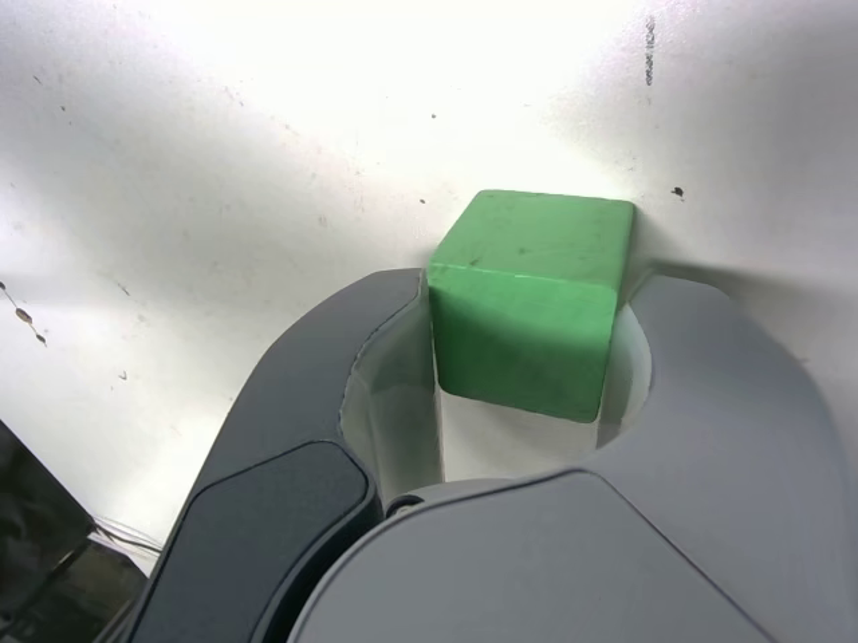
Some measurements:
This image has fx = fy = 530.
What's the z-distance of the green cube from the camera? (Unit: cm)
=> 10.2 centimetres.
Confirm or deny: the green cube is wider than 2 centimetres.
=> Yes.
